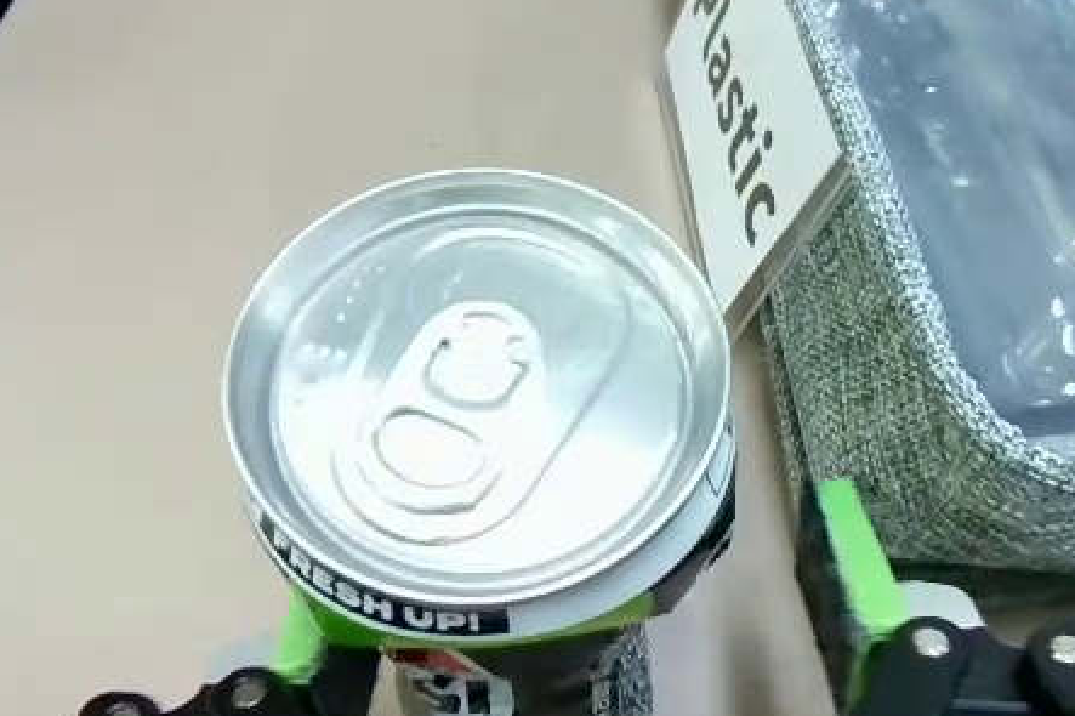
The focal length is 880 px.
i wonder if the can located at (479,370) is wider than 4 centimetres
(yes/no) Yes
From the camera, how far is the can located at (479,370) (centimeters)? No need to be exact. 9 centimetres
